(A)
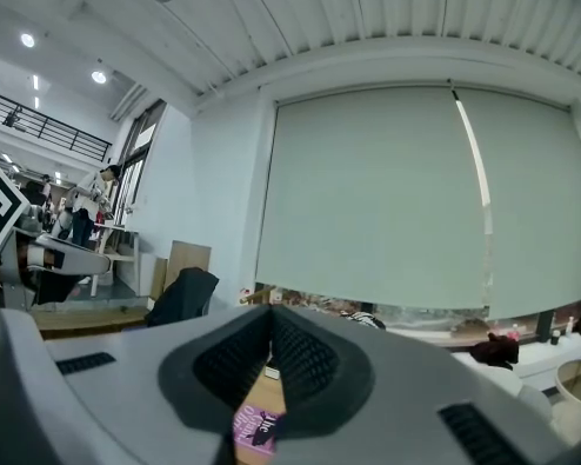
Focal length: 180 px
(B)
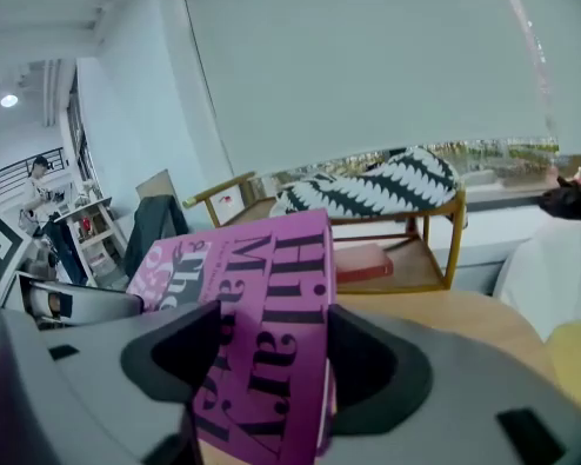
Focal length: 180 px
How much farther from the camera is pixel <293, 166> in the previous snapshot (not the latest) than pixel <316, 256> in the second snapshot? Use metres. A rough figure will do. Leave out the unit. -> 1.4
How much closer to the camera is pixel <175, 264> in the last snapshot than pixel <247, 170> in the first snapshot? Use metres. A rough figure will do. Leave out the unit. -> 1.3
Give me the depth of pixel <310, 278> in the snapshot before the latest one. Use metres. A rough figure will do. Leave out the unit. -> 1.3
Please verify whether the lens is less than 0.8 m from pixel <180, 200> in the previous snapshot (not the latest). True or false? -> false
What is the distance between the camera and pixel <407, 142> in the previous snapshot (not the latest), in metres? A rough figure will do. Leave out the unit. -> 1.1
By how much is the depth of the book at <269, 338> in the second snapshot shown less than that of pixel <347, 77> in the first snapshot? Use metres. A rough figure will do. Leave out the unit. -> 1.2
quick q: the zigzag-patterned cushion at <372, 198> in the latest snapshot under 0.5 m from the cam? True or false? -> true
